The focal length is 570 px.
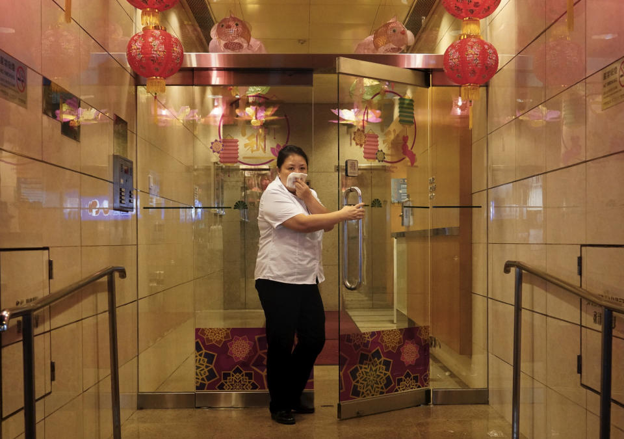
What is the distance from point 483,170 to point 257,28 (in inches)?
72.6

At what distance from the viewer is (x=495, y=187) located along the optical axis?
11.4 ft

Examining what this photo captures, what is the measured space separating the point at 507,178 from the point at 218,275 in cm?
188

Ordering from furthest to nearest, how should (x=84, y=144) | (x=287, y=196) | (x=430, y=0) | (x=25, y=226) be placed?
(x=430, y=0) > (x=287, y=196) > (x=84, y=144) > (x=25, y=226)

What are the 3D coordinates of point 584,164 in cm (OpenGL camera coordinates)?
(113, 23, -237)

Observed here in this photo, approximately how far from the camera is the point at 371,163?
3.46 metres

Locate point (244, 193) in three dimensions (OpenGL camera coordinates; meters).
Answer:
(-0.44, 0.17, -3.71)

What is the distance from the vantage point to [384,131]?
3.49 meters

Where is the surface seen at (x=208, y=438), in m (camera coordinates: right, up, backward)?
(-0.57, -1.20, -3.10)

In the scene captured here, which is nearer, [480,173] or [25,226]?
[25,226]

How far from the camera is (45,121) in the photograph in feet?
7.52

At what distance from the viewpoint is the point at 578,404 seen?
2445mm

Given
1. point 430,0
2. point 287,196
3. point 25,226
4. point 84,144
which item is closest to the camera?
point 25,226

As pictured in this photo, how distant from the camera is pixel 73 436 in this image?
2.55 meters

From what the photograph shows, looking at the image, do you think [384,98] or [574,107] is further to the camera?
[384,98]

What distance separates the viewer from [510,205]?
3.23 meters

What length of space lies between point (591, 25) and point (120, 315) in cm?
273

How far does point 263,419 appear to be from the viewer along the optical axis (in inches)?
135

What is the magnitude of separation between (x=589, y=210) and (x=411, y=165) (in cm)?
139

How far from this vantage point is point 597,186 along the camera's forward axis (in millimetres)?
2262

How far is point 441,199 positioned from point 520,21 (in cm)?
118

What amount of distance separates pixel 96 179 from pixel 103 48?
0.72 metres

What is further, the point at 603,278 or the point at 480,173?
the point at 480,173
